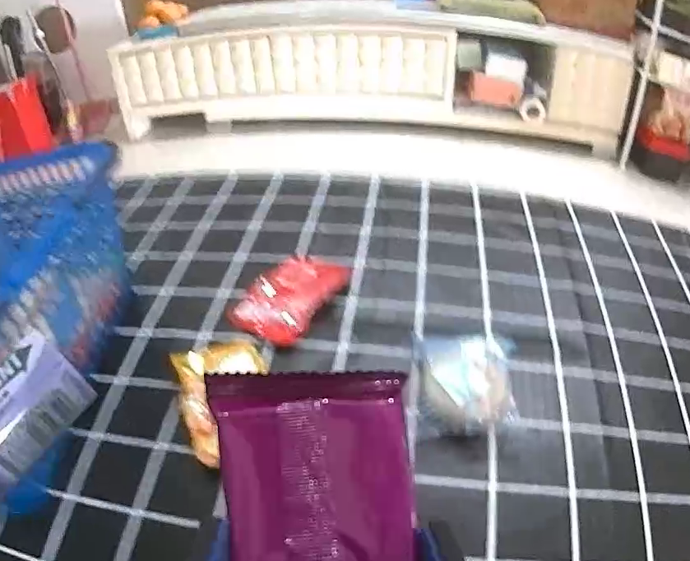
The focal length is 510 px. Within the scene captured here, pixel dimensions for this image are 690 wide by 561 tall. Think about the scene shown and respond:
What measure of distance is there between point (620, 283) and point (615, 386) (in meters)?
0.119

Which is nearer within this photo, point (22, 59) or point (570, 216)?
point (570, 216)

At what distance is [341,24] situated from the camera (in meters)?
1.389

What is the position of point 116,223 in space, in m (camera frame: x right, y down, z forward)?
(-0.163, -0.048, 0.341)

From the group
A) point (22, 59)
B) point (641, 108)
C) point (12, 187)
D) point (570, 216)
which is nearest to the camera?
point (12, 187)

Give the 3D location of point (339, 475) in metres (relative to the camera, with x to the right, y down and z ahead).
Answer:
(-0.001, 0.044, 0.109)

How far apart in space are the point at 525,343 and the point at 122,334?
29.4 cm

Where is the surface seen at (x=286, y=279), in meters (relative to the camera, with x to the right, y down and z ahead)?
(-0.044, -0.001, 0.385)

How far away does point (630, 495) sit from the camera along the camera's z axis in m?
0.244

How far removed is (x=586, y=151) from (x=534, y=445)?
1.548 meters

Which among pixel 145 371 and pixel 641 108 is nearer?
pixel 145 371

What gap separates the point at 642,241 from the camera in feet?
1.439

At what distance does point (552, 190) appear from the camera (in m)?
1.330

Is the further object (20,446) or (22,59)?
(22,59)

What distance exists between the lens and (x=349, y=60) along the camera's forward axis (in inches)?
57.59

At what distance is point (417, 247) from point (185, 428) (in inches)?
9.30

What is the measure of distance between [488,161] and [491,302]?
1.177 m

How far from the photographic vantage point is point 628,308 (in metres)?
0.365

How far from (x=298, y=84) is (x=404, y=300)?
1345mm

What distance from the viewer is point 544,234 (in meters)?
0.436

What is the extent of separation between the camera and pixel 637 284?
0.389 metres

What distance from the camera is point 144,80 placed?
5.076 feet

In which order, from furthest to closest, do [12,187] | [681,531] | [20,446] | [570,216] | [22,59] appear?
[22,59]
[570,216]
[12,187]
[681,531]
[20,446]
